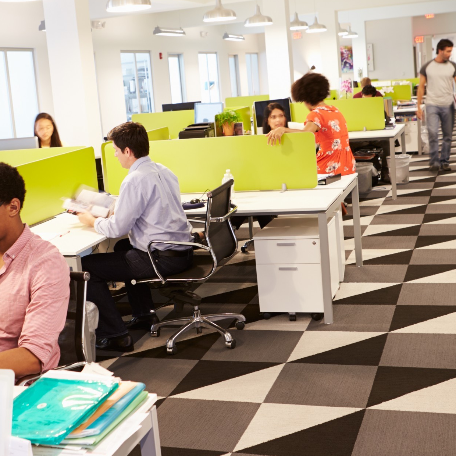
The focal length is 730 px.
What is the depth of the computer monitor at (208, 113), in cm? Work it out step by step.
Endpoints: (193, 109), (223, 109)
Real span ≈ 37.4 cm
Span in the image = 223 − 193 = 30 px
Depth = focal length × real span / span in the image = 730 × 37.4 / 30 = 910.1 cm
